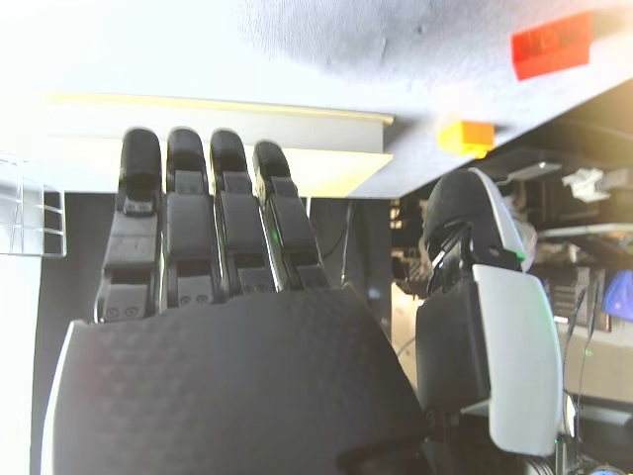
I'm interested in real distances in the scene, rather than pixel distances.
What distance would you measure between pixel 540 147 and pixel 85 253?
3.383ft

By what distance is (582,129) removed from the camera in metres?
0.683

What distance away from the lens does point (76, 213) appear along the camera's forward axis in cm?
60.5

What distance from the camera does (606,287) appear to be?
4.917 ft

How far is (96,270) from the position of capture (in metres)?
0.622

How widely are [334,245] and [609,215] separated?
120.9cm

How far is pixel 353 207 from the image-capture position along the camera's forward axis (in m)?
1.006

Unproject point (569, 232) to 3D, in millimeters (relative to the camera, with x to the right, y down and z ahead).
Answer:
(1117, -107, 1365)

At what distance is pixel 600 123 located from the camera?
0.636m

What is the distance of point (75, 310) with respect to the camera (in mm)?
592

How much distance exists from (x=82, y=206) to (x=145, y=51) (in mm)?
578

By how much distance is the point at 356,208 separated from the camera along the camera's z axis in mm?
1011

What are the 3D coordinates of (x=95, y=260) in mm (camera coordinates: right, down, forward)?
(-450, 9, 622)

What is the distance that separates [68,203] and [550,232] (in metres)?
1.811

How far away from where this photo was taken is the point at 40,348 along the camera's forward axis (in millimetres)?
554

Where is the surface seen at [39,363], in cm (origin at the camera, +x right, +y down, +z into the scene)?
(-51.2, 19.7, 54.9)

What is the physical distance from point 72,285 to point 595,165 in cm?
129.5
